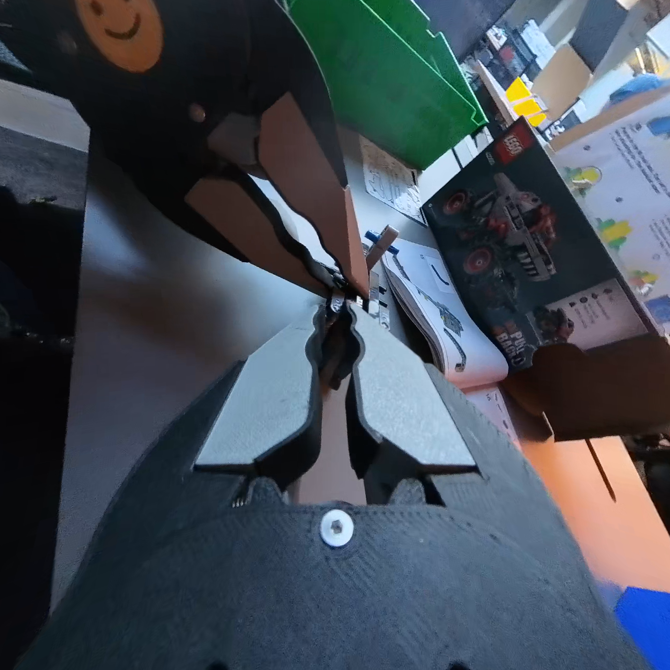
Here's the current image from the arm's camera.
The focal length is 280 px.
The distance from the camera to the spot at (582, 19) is 142.6 cm.
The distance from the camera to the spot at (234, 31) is 9.4 cm.
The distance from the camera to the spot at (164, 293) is 16.4 cm.
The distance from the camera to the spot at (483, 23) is 116.3 cm.
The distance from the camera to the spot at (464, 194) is 35.9 cm.
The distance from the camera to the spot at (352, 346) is 11.5 cm.
